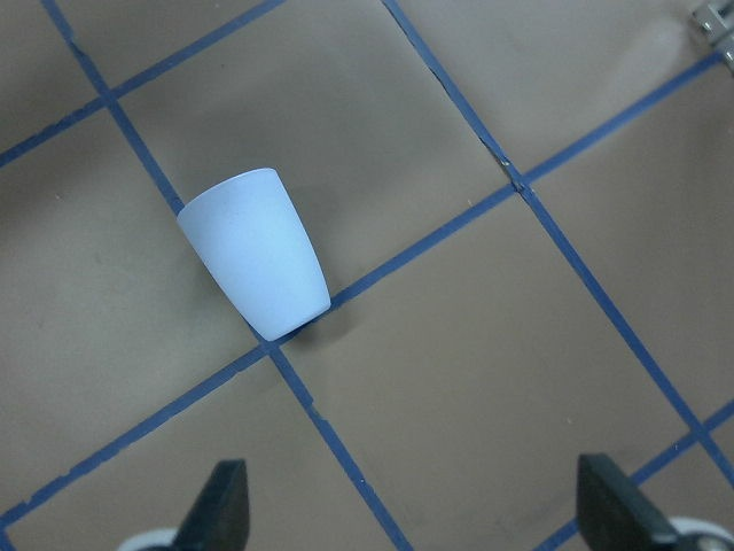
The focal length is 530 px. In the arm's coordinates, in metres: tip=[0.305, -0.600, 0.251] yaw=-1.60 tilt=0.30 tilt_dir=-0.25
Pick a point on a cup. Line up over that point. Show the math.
Cup: pixel (243, 229)
Spot straight below the gripper: (367, 414)
Error right in the image ≈ -0.083 m
Error up in the image ≈ 0.125 m
Image right, in the arm's axes = (cos(yaw), sin(yaw)) = (cos(-1.60), sin(-1.60)) = (-0.029, -1.000)
Image up, in the arm's axes = (-sin(yaw), cos(yaw)) = (1.000, -0.029)
Move = error right × image right + error up × image up = -0.083 × (-0.029, -1.000) + 0.125 × (1.000, -0.029) = (0.127, 0.079) m
Target = tip + move = (0.305, -0.600) + (0.127, 0.079) = (0.432, -0.521) m
Distance to move = √(0.127² + 0.079²) = 0.150 m
Lined up already (within 0.02 m)? 0.150 ≥ 0.02, so no
